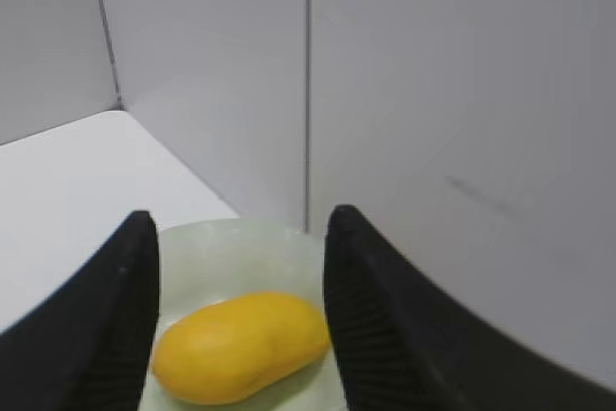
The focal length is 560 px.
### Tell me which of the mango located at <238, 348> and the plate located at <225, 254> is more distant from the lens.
It would be the plate.

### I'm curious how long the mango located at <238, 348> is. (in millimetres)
Best guess, 114 millimetres.

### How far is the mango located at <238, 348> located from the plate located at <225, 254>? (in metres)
approx 0.108 metres

